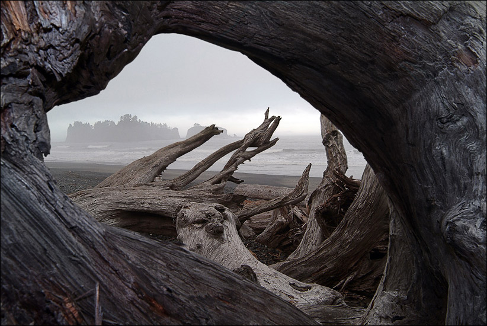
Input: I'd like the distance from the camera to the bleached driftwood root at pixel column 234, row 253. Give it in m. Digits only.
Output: 3.16
